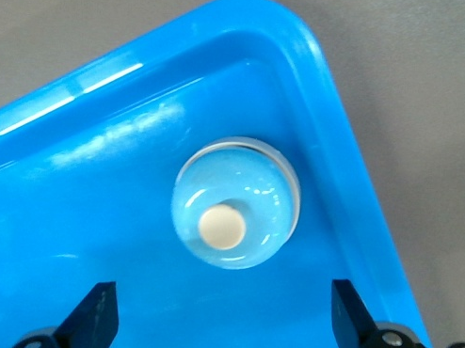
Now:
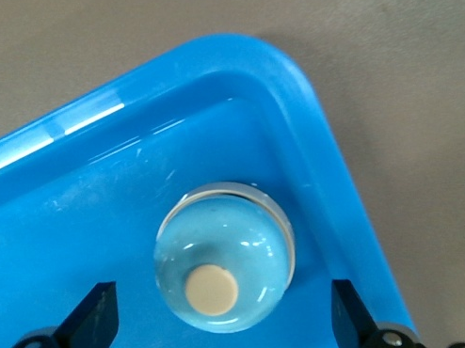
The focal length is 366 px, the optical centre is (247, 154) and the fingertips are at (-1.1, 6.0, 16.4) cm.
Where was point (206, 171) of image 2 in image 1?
[222, 127]
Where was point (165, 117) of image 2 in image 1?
[183, 74]
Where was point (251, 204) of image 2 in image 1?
[262, 157]
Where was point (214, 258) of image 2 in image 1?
[226, 200]
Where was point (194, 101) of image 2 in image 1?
[211, 60]
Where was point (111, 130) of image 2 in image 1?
[132, 87]
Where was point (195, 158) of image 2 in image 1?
[212, 114]
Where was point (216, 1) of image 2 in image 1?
out of view
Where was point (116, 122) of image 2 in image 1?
[135, 80]
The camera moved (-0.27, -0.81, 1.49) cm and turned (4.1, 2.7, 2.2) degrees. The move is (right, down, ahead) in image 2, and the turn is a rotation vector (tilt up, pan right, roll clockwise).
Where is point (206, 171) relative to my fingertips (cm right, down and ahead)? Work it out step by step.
Same point in image 1: (222, 127)
Lens distortion: small
Corrected for the turn = (222, 127) rotated by (-4.1, -2.7, -2.2) degrees = (204, 154)
Parallax in y = 154 - 171 = -17 px
Pixels from centre = 154 - 154 = 0 px
Depth = (focal length * move down - pixels from centre * move ahead) / parallax = (366 * (-0.81) - 0 * 1.49) / (-17) = (-296.46 - 0) / (-17) = -296.46 / (-17) = 17.4 cm
Right of the camera = (x - centre x) * depth / focal length = (206 - 247) * 17.4 / 366 = -1.9 cm
Down from the camera = (y - centre y) * depth / focal length = (171 - 154) * 17.4 / 366 = 0.8 cm
From the fingertips = (right, down, depth) - fingertips = (-1.9, 0.8, 17.4) - (-1.1, 6.0, 16.4) = (-0.8, -5.2, 1.0) cm
Would the fingertips close on that exact spot? no
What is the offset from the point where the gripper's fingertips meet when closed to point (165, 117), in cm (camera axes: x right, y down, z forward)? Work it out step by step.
Same point in image 1: (183, 74)
Lens distortion: small
Corrected for the turn = (183, 74) rotated by (-4.1, -2.7, -2.2) degrees = (163, 103)
Parallax in y = 103 - 117 = -14 px
Pixels from centre = 103 - 154 = -51 px
Depth = (focal length * move down - pixels from centre * move ahead) / parallax = (366 * (-0.81) - (-51) * 1.49) / (-14) = (-296.46 - (-75.99)) / (-14) = -220.47 / (-14) = 15.7 cm
Right of the camera = (x - centre x) * depth / focal length = (165 - 247) * 15.7 / 366 = -3.5 cm
Down from the camera = (y - centre y) * depth / focal length = (117 - 154) * 15.7 / 366 = -1.6 cm
From the fingertips = (right, down, depth) - fingertips = (-3.5, -1.6, 15.7) - (-1.1, 6.0, 16.4) = (-2.4, -7.6, -0.7) cm
Would the fingertips close on that exact spot? no
